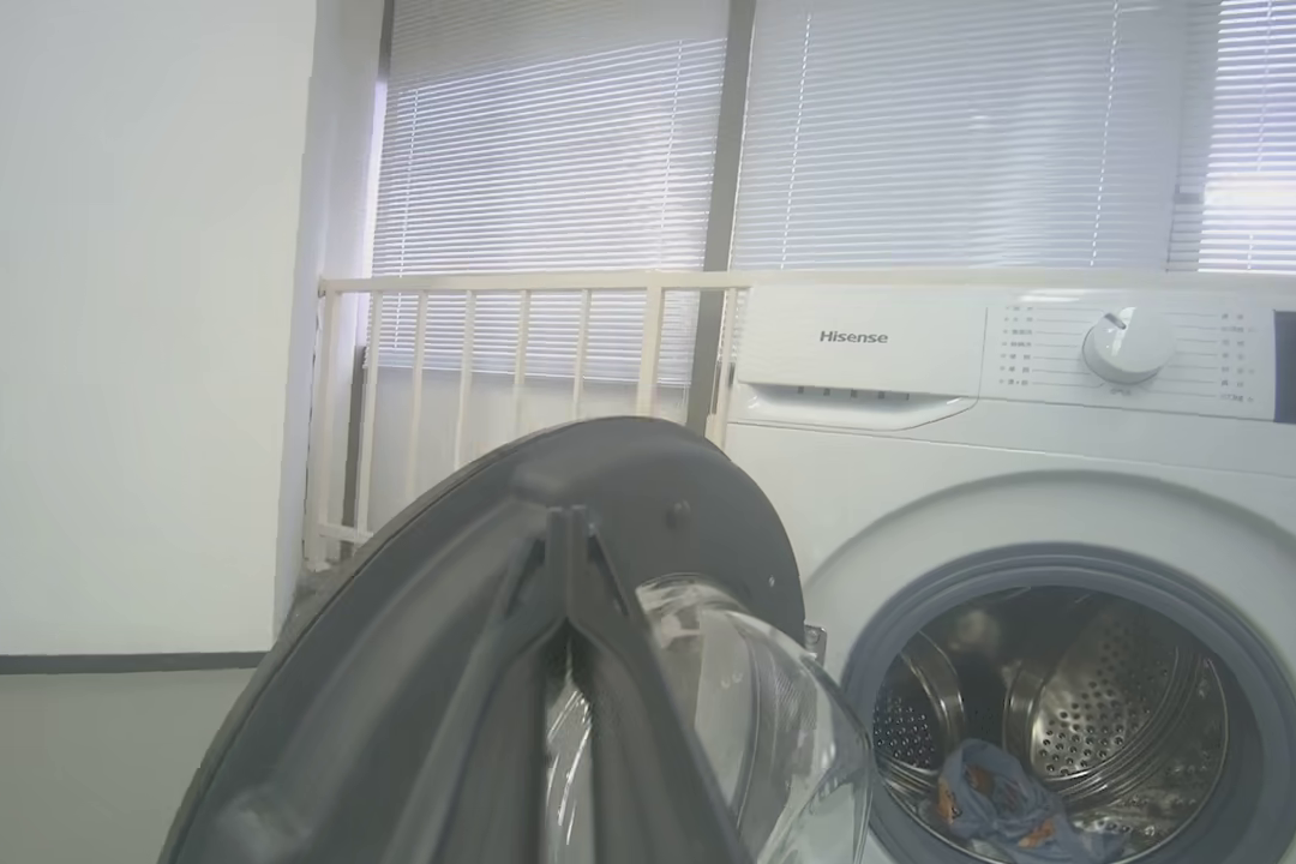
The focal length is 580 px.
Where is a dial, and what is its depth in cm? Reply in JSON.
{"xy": [1131, 346], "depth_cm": 40.3}
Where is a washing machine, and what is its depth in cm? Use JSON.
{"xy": [1045, 454], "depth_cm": 42.0}
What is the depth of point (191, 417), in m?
1.20
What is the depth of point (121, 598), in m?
1.18
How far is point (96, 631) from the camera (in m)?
1.16
